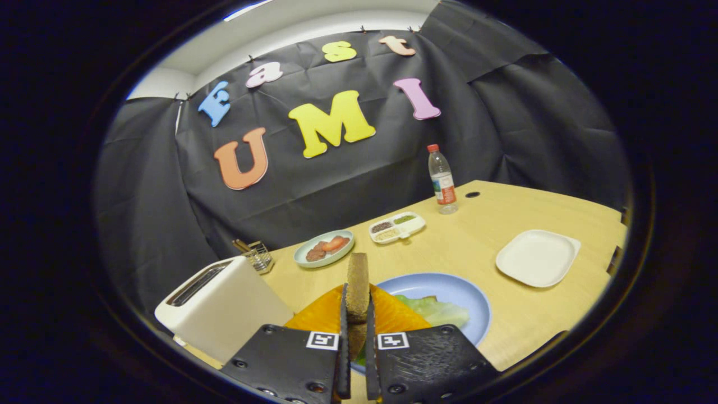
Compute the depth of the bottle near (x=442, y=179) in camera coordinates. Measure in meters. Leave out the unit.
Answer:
0.490
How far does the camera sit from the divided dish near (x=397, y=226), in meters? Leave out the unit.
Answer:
0.533
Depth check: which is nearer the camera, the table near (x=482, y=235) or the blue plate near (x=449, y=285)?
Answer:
blue plate
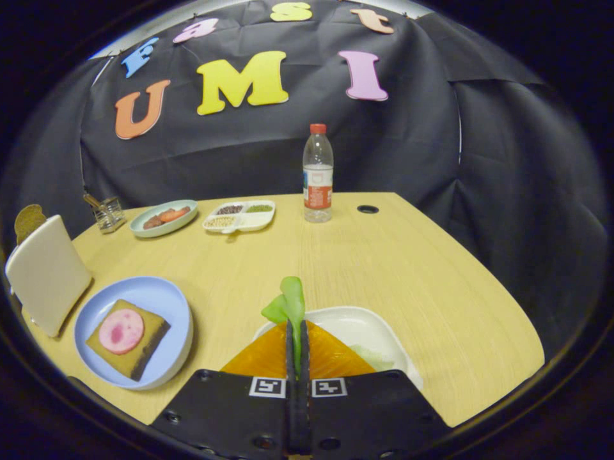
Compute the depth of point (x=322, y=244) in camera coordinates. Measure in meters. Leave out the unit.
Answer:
0.384
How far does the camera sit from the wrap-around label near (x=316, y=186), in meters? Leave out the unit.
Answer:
0.424
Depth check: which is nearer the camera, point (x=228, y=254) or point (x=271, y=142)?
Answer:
point (x=228, y=254)
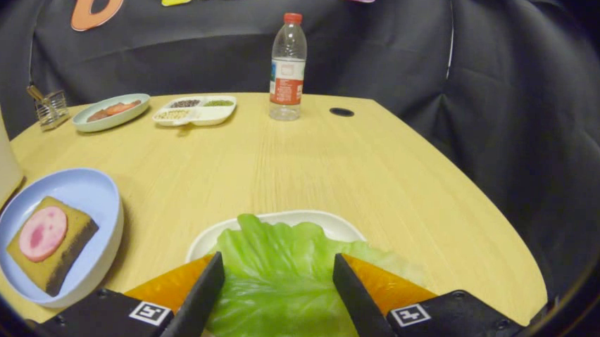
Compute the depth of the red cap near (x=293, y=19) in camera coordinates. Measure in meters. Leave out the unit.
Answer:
0.316
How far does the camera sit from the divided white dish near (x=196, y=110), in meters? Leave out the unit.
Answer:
0.417
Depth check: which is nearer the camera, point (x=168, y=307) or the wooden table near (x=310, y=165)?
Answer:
point (x=168, y=307)
